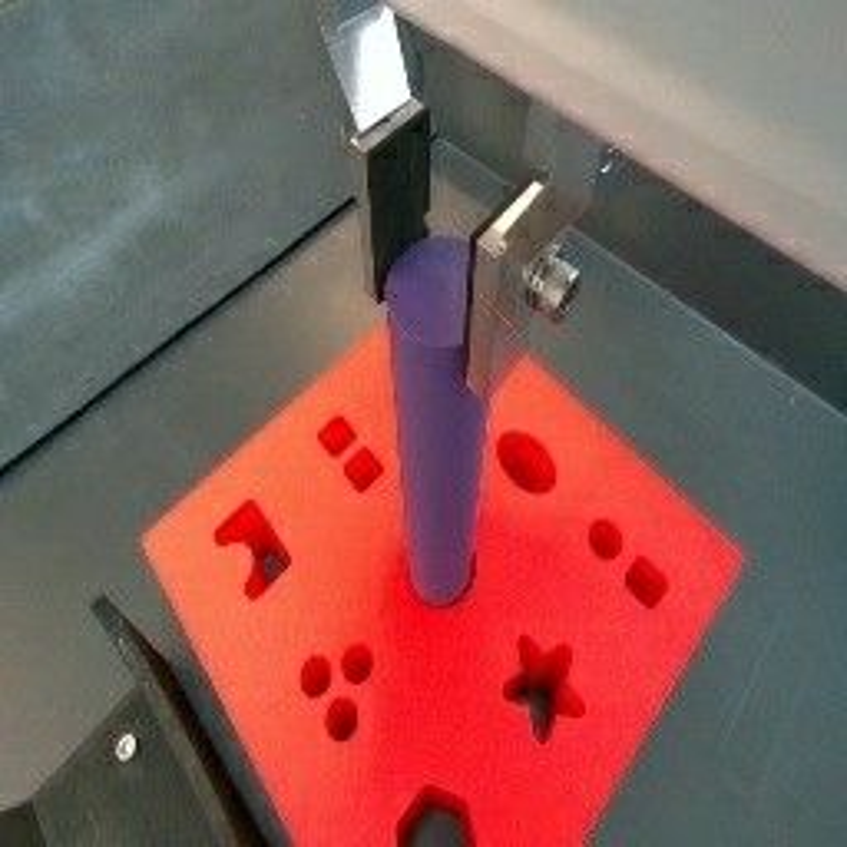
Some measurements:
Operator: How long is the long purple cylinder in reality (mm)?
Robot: 139 mm
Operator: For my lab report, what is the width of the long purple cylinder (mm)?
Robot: 29 mm
